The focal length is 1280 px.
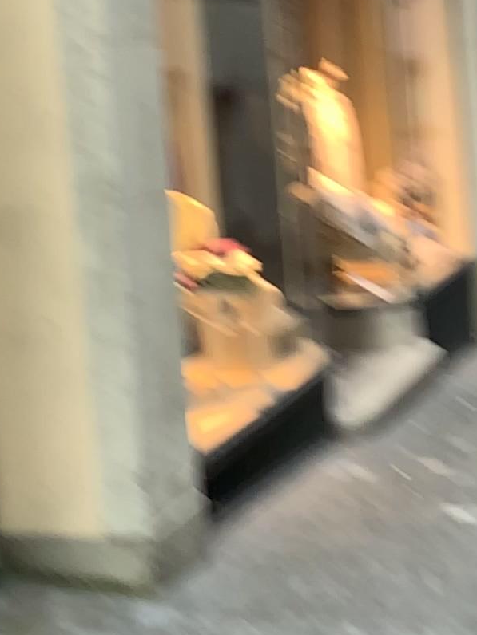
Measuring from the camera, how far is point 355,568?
4.47 metres

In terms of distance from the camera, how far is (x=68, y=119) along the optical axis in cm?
400

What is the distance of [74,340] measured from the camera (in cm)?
416

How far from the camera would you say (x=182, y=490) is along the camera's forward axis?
4.38 m
